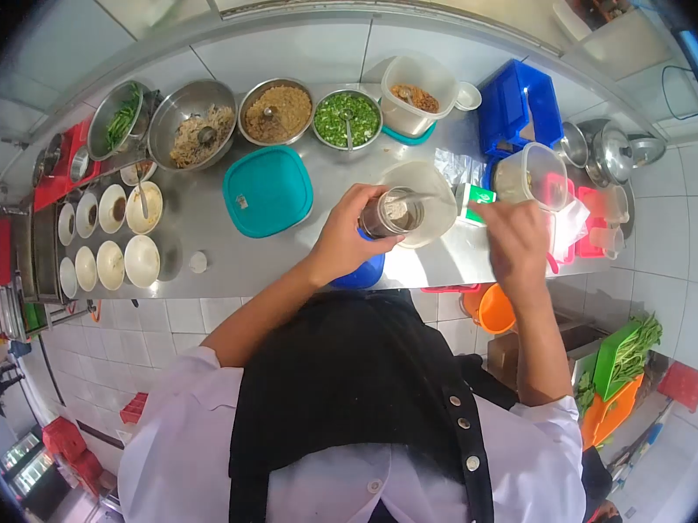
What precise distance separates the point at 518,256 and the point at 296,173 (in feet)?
1.333

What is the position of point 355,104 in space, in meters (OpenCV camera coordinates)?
(0.015, -0.407, 0.609)

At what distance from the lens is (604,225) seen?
0.689m

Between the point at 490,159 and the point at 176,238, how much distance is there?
958mm

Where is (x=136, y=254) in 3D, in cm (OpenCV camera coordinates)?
(-63.4, -2.8, 61.5)

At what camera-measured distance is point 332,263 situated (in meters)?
0.385

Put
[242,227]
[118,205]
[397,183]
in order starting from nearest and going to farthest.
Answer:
[242,227] → [397,183] → [118,205]

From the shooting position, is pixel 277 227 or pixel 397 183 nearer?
pixel 277 227

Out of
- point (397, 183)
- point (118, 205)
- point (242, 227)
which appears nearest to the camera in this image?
point (242, 227)

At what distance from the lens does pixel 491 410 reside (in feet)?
0.821

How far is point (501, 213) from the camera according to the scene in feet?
0.854

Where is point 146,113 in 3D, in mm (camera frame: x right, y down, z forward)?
(-513, -379, 454)

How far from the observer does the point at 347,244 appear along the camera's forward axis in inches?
14.98

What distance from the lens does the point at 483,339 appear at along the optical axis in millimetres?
1646

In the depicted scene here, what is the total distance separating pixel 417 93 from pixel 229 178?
0.521 meters

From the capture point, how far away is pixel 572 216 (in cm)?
63.2

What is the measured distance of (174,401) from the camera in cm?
19.7

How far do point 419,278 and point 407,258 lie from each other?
0.064 metres

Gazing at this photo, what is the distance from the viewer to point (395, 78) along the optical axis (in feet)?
1.976

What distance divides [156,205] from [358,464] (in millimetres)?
820

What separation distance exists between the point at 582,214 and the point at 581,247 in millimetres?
197

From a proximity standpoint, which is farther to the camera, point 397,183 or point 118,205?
point 118,205
